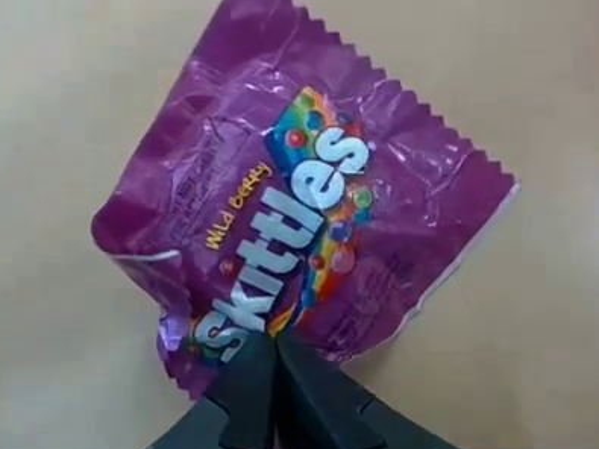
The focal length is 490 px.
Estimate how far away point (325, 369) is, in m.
0.09
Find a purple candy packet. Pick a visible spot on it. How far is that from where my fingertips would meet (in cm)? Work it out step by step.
Where the fingertips would meet: at (279, 360), depth ≈ 11.0 cm
Purple candy packet: at (296, 211), depth ≈ 9.5 cm
Ahead = object depth - fingertip depth = 9.5 - 11.0 = -1.5 cm
Right of the fingertips ≈ 0.2 cm
Down from the fingertips ≈ -3.1 cm
Distance = √(ahead² + right² + down²) = √((-1.5)² + 0.2² + (-3.1)²) = 3.4 cm
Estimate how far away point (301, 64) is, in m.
0.09
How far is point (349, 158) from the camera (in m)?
0.09
